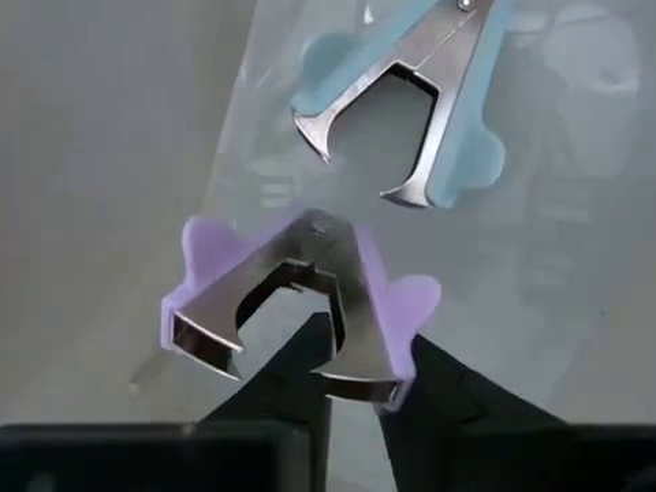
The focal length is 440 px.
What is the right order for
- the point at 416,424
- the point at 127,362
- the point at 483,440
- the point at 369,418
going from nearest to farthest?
the point at 483,440, the point at 416,424, the point at 127,362, the point at 369,418

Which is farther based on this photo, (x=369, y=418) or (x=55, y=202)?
(x=369, y=418)

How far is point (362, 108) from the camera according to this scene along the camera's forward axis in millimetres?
116

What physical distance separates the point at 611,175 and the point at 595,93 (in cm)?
2.2

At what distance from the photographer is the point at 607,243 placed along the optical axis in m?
0.125

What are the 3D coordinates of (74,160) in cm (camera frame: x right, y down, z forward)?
(-4.4, -1.5, 7.4)

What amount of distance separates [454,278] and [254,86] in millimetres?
80

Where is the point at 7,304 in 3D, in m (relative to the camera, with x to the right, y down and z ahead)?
(-0.054, 0.010, 0.071)

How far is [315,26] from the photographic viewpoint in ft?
0.388

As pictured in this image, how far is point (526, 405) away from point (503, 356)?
7.9 centimetres

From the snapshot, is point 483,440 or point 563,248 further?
point 563,248

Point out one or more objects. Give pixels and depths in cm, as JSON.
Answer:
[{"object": "purple staple remover", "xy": [275, 274], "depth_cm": 9.4}, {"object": "blue staple remover", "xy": [440, 58], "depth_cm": 10.1}]

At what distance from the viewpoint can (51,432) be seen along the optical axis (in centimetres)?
3.4

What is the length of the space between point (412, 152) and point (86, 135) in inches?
3.04

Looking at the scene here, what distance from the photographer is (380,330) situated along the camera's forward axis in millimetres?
85

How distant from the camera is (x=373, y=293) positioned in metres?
0.093

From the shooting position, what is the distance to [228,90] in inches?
4.77

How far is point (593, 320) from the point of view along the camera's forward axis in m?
0.131
